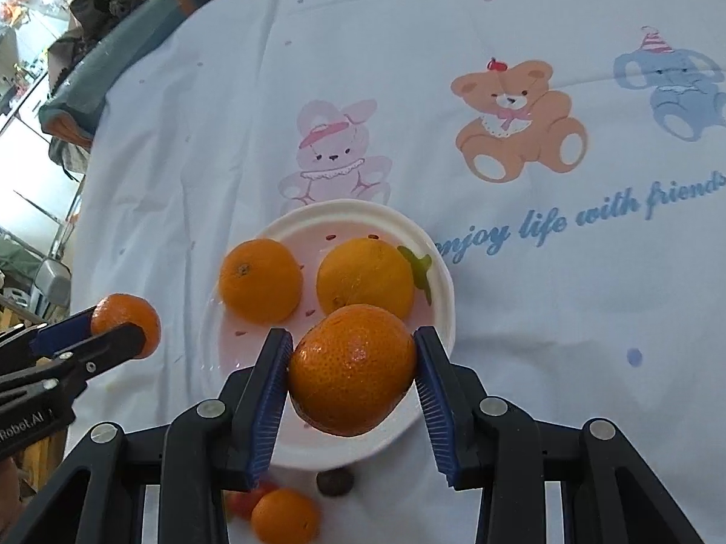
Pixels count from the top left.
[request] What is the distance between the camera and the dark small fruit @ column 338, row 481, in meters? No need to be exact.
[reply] Approximately 0.19 m
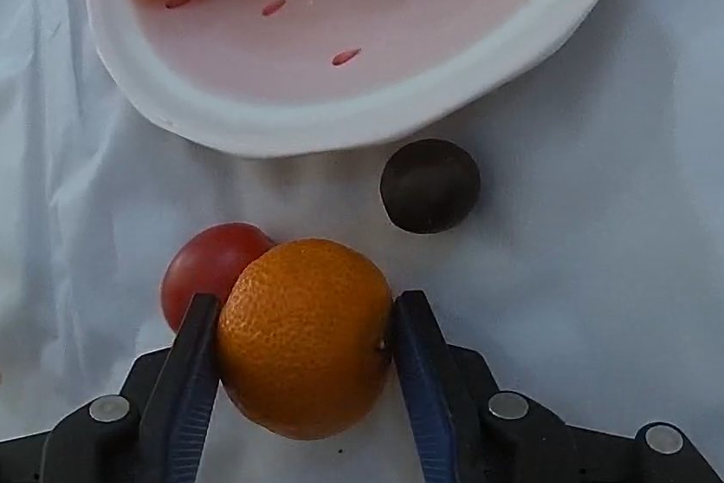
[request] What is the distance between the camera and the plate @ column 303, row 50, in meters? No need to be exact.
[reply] Approximately 0.15 m
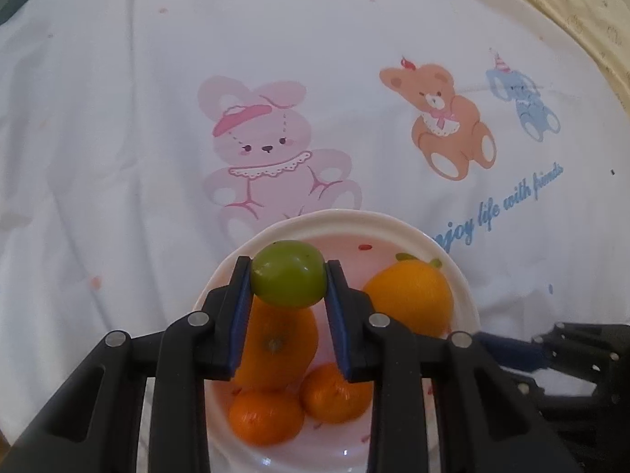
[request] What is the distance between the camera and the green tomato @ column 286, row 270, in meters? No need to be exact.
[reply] Approximately 0.10 m
